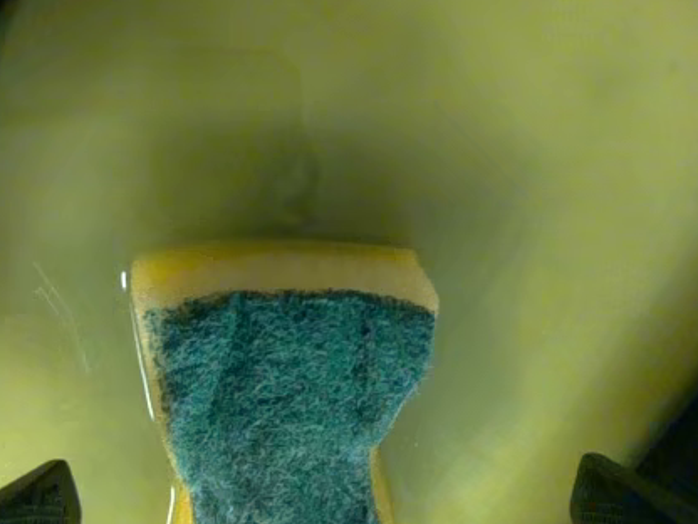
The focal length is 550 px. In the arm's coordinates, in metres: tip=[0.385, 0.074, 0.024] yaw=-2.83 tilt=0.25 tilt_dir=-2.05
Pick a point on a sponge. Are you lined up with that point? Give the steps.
Sponge: pixel (287, 324)
Going straight down, the gripper lands at: (318, 467)
Gap right in the picture ≈ -0.005 m
Gap up in the picture ≈ 0.029 m
Picture right, in the arm's axes = (cos(yaw), sin(yaw)) = (cos(-2.83), sin(-2.83)) = (-0.952, -0.307)
Picture up, in the arm's axes = (-sin(yaw), cos(yaw)) = (0.307, -0.952)
Move = gap right × picture right + gap up × picture up = -0.005 × (-0.952, -0.307) + 0.029 × (0.307, -0.952) = (0.014, -0.026) m
Target = tip + move = (0.385, 0.074) + (0.014, -0.026) = (0.399, 0.048) m
Length of the move = √(0.014² + (-0.026)²) = 0.030 m
Lined up (within 0.02 m)? 0.030 ≥ 0.02, so no
